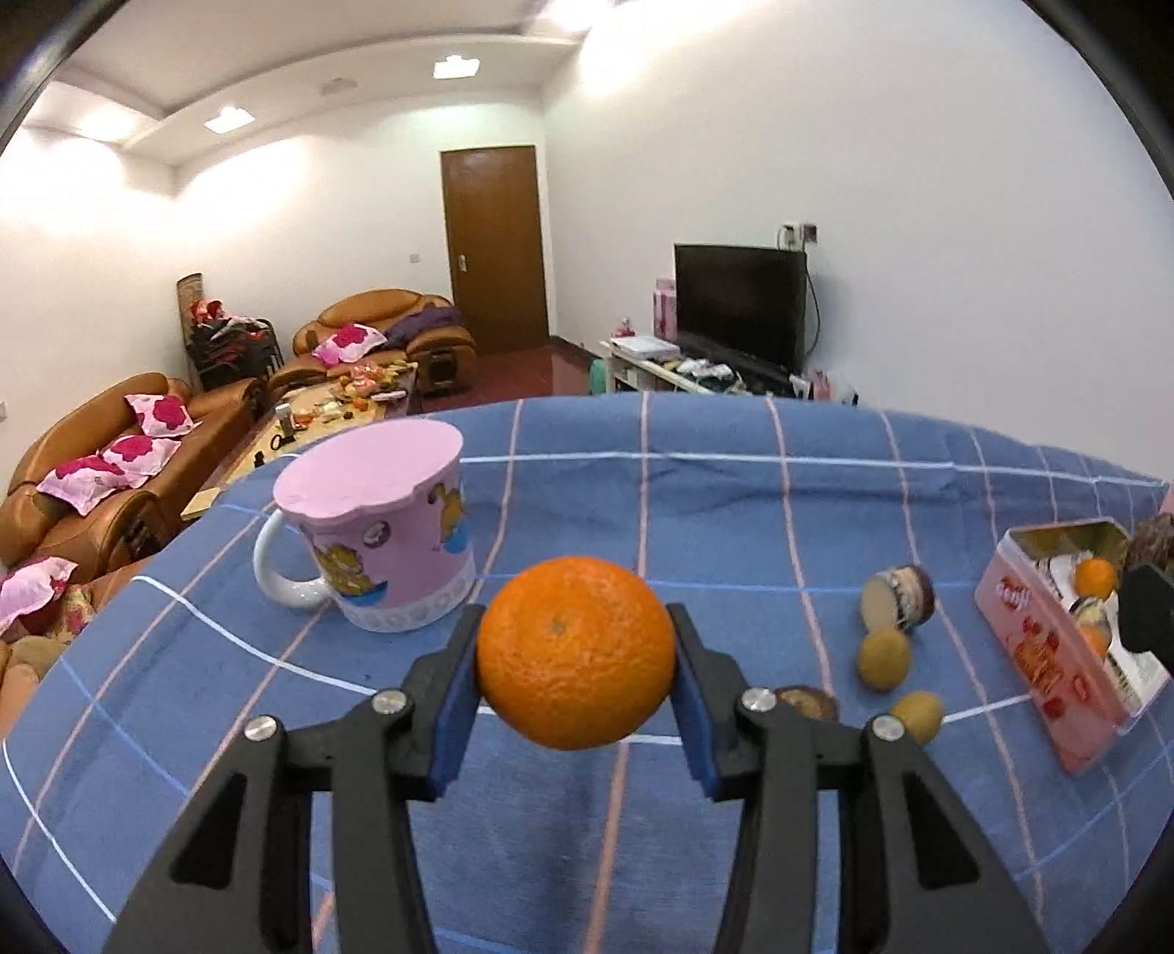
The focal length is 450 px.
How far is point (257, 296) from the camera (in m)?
2.964
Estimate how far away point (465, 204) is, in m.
3.338
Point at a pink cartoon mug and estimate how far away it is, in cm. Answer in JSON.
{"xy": [376, 505], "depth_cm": 17.0}
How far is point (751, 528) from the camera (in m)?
0.255
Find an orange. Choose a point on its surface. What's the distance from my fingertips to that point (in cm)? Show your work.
Where the fingertips would meet: pixel (573, 619), depth ≈ 13.1 cm
Orange: pixel (577, 643), depth ≈ 8.8 cm
Forward = object depth - fingertip depth = 8.8 - 13.1 = -4.3 cm
Right of the fingertips ≈ 0.1 cm
Down from the fingertips ≈ -0.6 cm
Straight-line distance = √(forward² + right² + down²) = √((-4.3)² + 0.1² + (-0.6)²) = 4.3 cm
